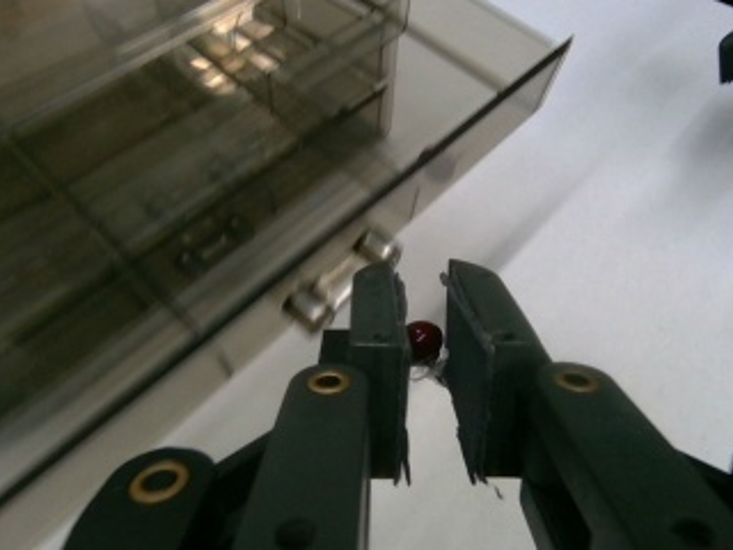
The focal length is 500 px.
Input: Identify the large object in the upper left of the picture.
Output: It is a transparent, smoky-looking plastic container or drawer unit.
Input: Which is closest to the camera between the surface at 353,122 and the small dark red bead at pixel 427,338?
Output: The small dark red bead at pixel 427,338, it seems.
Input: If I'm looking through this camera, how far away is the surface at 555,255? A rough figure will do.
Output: It's about 0.24 m away.
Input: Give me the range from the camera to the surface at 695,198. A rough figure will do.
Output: About 0.26 m from the camera.
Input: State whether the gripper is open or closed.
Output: The gripper is partly open, with a gap between its fingers.
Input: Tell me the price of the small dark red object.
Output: Can't tell from the photo.
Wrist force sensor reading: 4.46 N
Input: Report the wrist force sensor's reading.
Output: 4.46 N
